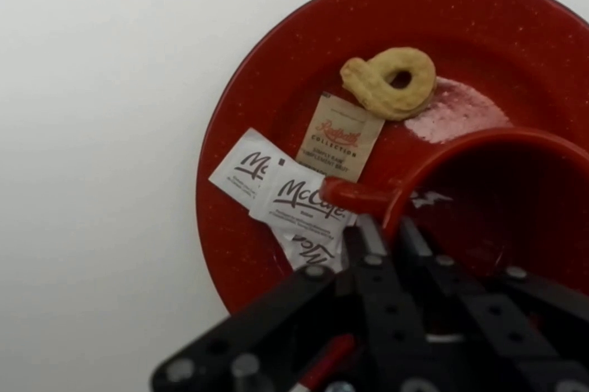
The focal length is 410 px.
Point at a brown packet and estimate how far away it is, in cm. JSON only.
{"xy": [345, 128], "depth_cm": 24.8}
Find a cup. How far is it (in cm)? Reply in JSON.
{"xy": [510, 197], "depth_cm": 21.0}
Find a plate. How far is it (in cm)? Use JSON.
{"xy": [518, 50], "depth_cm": 22.0}
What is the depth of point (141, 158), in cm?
27.4
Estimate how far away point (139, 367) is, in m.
0.290
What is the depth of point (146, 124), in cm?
27.1
